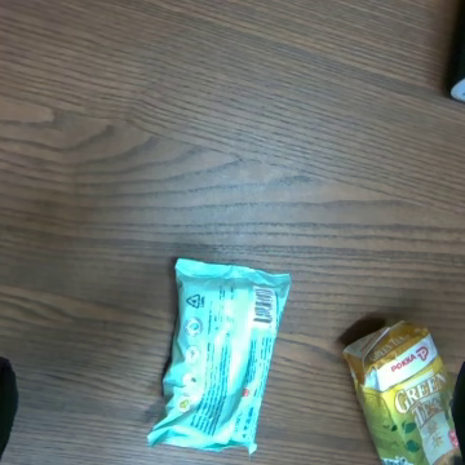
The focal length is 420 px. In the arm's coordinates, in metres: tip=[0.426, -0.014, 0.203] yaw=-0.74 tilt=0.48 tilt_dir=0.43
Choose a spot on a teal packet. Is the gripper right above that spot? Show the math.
Teal packet: at (231, 296)
Going straight down, the gripper lands at: (168, 276)
Error right in the image ≈ 0.041 m
Error up in the image ≈ -0.011 m
Image right, in the arm's axes = (cos(yaw), sin(yaw)) = (cos(-0.74), sin(-0.74)) = (0.738, -0.674)
Image up, in the arm's axes = (-sin(yaw), cos(yaw)) = (0.674, 0.738)
Move = error right × image right + error up × image up = 0.041 × (0.738, -0.674) + (-0.011) × (0.674, 0.738) = (0.023, -0.036) m
Goal = tip + move = (0.426, -0.014) + (0.023, -0.036) = (0.449, -0.050) m
Length of the move = √(0.023² + (-0.036)²) = 0.043 m
Lined up (within 0.02 m)? 0.043 ≥ 0.02, so no
